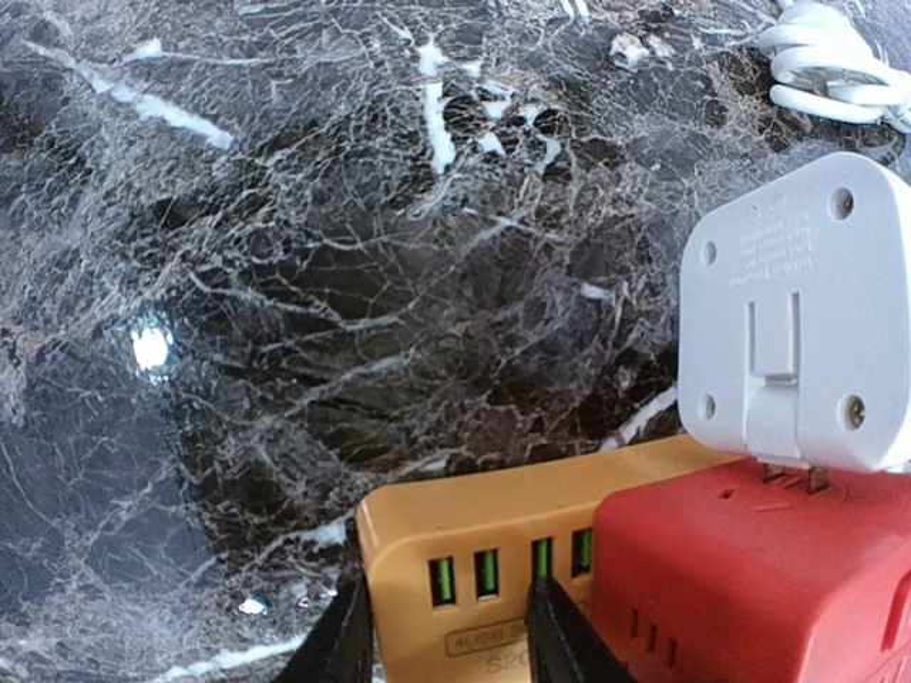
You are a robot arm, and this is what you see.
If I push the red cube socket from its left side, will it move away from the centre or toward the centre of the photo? Away from the centre.
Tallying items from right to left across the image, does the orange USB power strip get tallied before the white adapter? No.
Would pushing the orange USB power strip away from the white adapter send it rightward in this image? No.
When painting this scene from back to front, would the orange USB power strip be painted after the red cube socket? No.
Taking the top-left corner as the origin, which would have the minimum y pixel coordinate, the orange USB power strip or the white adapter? The white adapter.
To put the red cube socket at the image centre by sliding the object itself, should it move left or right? Left.
